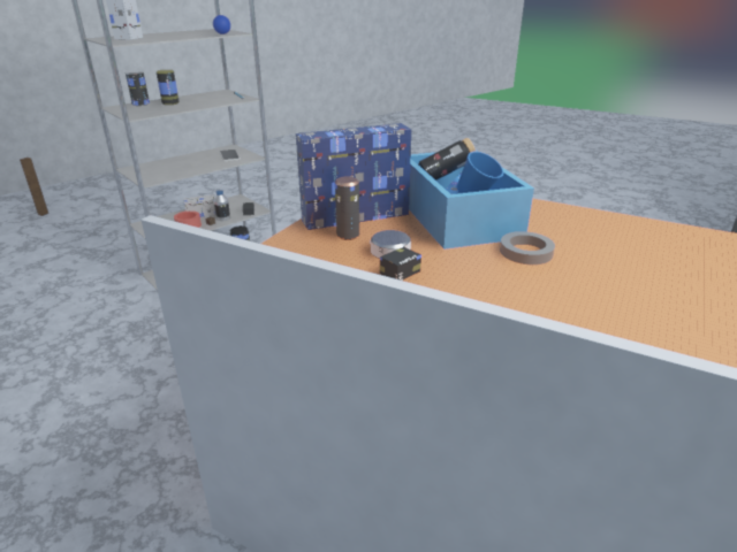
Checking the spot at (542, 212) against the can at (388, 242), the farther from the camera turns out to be the spot at (542, 212).
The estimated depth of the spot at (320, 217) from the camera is 1.26 m.
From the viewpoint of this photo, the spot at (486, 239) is 1.20 m away.
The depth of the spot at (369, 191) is 1.27 m.
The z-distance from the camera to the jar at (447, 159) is 1.27 m.
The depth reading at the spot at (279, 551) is 1.21 m.
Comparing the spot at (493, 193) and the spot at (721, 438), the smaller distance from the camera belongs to the spot at (721, 438).
